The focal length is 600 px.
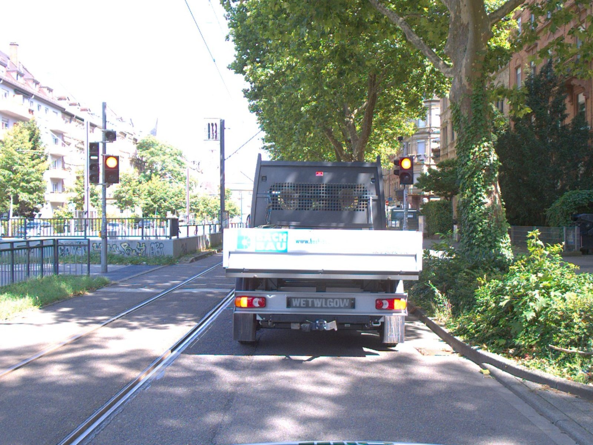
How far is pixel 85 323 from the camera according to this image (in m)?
8.84

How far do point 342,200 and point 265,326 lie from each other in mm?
2198

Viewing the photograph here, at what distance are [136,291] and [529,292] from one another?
8670 millimetres

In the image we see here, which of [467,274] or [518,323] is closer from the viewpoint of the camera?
[518,323]

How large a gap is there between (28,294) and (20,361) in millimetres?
4587

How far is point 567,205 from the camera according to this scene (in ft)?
71.6

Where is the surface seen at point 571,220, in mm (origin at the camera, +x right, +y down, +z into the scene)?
(10126, -51, 21722)

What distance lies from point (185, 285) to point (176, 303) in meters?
3.24

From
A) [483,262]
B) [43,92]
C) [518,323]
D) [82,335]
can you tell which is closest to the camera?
[518,323]

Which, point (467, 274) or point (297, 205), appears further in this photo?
point (467, 274)

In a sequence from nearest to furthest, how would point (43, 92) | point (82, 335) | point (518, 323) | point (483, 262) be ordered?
1. point (518, 323)
2. point (82, 335)
3. point (483, 262)
4. point (43, 92)

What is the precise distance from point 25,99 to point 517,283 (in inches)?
2844

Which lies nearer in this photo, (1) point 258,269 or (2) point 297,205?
(1) point 258,269

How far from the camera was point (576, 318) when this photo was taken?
5.85 m

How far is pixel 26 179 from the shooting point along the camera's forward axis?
46.2 meters

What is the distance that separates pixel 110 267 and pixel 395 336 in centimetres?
1329

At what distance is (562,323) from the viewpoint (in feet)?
20.3

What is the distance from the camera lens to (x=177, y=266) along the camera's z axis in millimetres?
19353

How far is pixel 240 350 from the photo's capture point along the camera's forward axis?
21.3 ft

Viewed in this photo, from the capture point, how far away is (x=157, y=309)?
33.5ft

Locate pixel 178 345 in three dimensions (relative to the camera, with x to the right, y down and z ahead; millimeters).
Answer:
(-1424, 1414, 7287)

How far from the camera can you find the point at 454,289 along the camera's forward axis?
9509mm

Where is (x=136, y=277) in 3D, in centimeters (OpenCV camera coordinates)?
(-414, 136, 1570)
